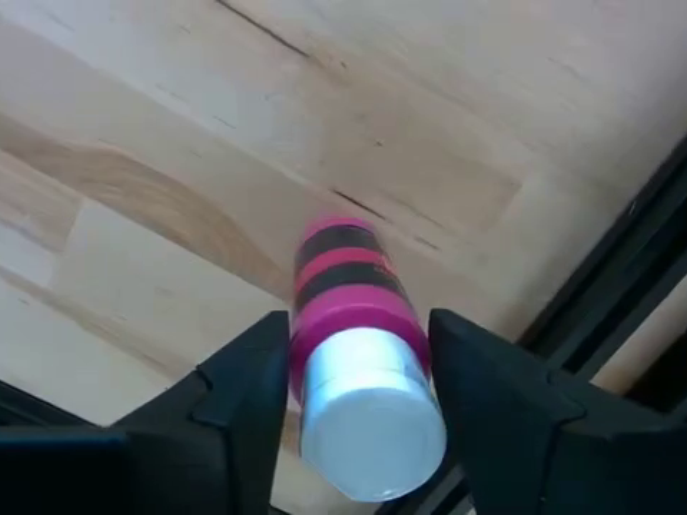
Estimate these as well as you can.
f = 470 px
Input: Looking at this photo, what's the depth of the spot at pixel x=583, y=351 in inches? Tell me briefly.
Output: About 6.8 inches from the camera.
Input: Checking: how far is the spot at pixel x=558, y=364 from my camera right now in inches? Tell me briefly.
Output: The camera is 6.8 inches from the spot at pixel x=558, y=364.
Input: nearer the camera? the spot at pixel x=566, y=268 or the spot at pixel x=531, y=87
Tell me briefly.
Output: The spot at pixel x=531, y=87 sits closer.
